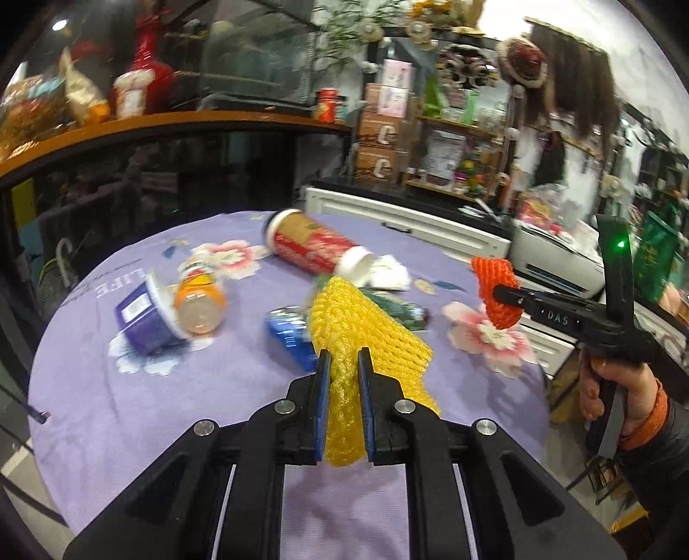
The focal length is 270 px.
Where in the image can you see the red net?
(495, 273)

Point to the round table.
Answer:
[108, 387]

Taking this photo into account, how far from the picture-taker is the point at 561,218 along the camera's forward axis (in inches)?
27.10

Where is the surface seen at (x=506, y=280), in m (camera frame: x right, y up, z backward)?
(0.172, 0.009, -0.245)

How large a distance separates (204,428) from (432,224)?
90.1cm

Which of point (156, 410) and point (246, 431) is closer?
point (246, 431)

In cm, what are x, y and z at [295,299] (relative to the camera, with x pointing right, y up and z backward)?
(-6.8, -1.4, -35.2)

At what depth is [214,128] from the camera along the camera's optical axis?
1.961ft

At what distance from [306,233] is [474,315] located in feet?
0.922

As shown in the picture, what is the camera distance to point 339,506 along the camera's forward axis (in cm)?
14.0

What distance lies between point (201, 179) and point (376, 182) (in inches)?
43.31

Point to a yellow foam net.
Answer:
(361, 340)

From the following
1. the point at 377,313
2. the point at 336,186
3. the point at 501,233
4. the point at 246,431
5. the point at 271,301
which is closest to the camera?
the point at 246,431

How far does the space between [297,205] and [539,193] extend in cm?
127.1

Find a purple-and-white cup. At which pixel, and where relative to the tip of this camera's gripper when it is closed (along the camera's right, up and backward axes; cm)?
[144,318], offset (-19.8, 0.5, -7.5)

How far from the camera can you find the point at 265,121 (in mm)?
689

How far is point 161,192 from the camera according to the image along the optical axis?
1.497 m

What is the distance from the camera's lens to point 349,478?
161 mm

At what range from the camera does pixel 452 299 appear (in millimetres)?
399

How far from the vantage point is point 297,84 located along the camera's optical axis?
107.0cm

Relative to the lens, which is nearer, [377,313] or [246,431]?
[246,431]
